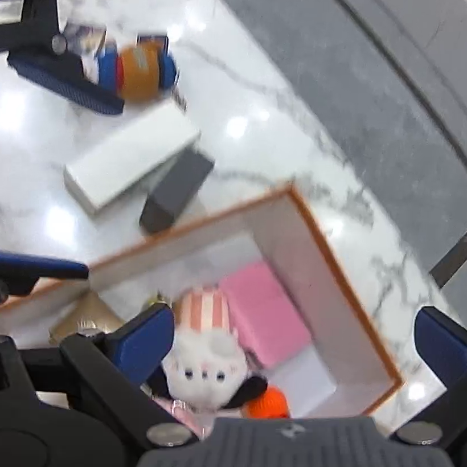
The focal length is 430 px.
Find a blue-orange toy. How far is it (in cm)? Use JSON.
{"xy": [141, 68], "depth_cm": 44.4}
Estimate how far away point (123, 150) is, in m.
0.424
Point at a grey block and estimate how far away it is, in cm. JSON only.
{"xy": [178, 191], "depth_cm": 38.8}
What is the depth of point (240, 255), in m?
0.460
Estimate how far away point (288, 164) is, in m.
0.543
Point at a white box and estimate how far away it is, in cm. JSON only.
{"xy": [132, 162], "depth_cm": 42.5}
